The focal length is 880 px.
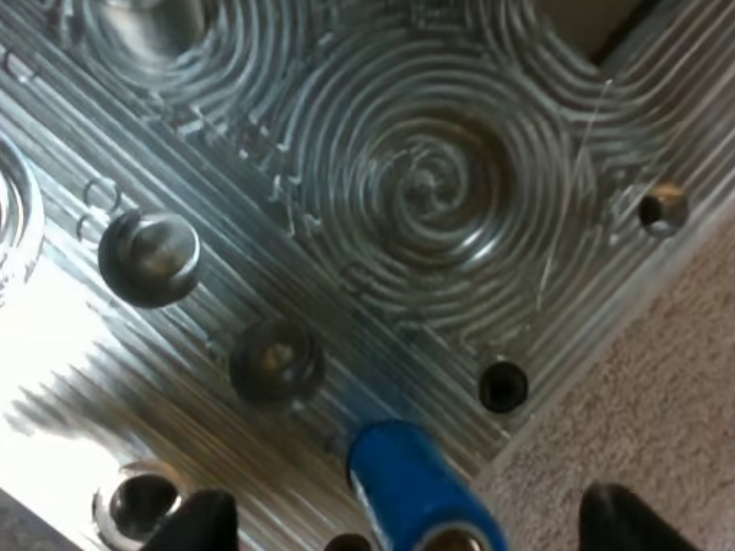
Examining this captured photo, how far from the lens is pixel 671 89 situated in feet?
0.578

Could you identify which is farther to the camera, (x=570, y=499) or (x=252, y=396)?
(x=570, y=499)

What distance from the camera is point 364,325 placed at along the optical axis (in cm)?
17.1

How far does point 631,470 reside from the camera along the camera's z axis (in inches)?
9.73

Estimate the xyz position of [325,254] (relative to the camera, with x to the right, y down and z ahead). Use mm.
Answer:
(-8, -4, 168)

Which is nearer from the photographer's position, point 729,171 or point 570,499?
point 729,171

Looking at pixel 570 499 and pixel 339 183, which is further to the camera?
pixel 570 499

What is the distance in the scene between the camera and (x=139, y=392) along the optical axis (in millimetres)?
165

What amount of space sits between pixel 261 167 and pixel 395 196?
26 mm

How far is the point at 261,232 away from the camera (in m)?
0.165

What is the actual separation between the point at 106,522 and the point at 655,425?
0.500 feet

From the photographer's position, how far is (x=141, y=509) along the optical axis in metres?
0.168

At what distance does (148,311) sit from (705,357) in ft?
0.521

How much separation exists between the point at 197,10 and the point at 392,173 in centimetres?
4.5

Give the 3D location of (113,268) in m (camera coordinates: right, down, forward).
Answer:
(-0.046, -0.001, 0.162)

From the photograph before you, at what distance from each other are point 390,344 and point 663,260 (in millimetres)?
59

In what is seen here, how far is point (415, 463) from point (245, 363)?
0.039 m

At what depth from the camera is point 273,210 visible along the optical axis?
16.5cm

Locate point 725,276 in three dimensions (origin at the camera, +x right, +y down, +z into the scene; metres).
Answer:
(0.098, 0.000, 0.245)

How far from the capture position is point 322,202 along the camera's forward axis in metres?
0.167

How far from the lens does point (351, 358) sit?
17.1 centimetres
